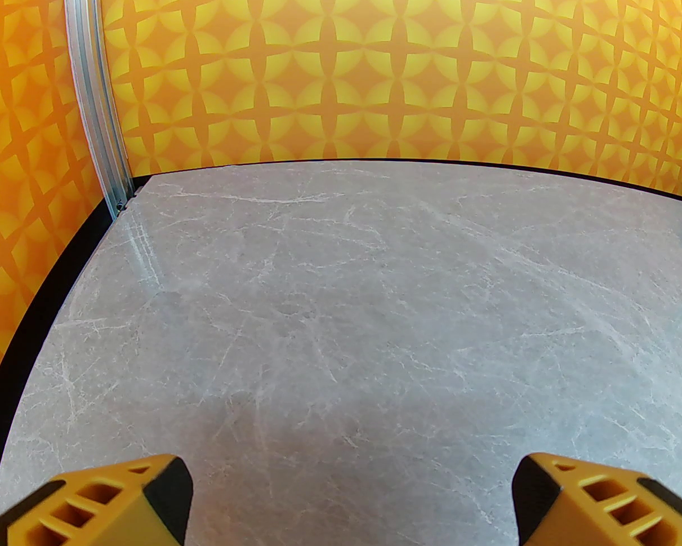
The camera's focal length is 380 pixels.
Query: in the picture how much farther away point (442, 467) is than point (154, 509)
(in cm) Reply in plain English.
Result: Just about 10.0 centimetres.
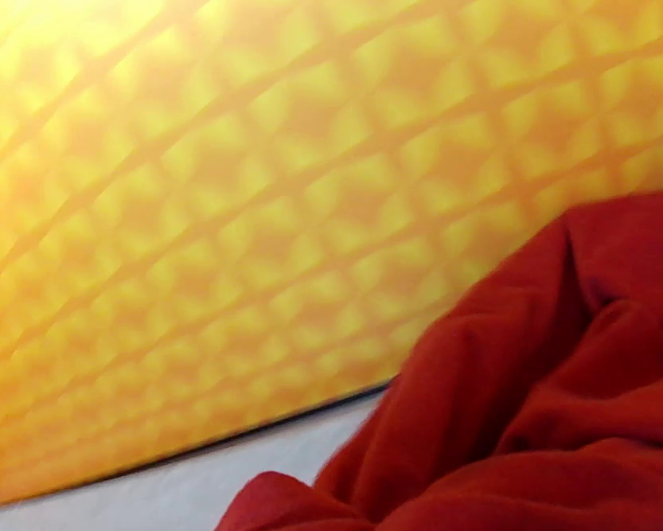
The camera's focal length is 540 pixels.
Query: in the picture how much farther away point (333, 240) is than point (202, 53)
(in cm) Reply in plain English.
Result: Just about 8.0 centimetres.
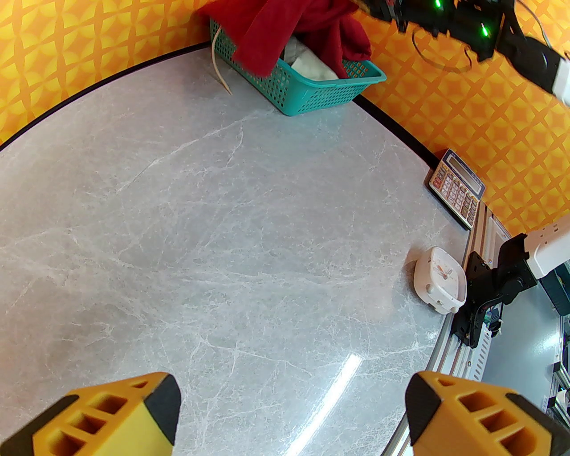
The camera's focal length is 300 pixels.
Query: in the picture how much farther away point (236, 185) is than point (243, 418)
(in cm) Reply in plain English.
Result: Just about 12.9 centimetres.
